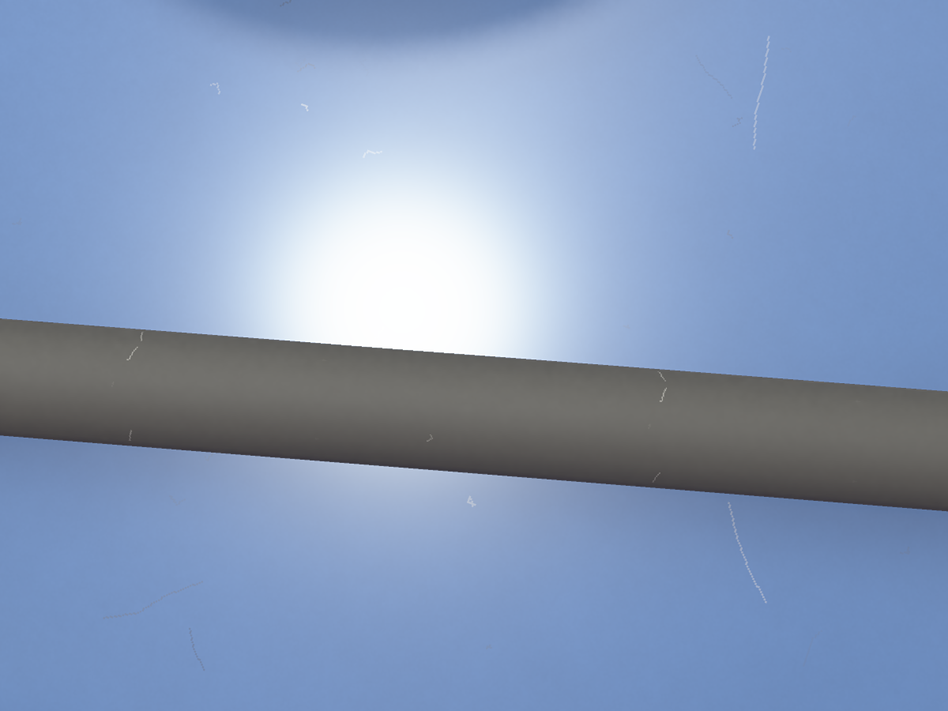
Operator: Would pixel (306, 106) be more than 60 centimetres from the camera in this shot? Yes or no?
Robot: No.
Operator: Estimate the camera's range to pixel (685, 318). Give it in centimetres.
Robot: About 23.7 centimetres.
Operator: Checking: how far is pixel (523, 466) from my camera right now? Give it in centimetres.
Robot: About 21.5 centimetres.
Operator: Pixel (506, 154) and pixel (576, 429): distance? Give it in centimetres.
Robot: About 7.0 centimetres.
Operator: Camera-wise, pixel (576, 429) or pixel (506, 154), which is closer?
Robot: Pixel (576, 429).
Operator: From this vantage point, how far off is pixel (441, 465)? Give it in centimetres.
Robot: About 21.7 centimetres.
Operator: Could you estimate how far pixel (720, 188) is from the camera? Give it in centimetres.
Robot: About 24.0 centimetres.
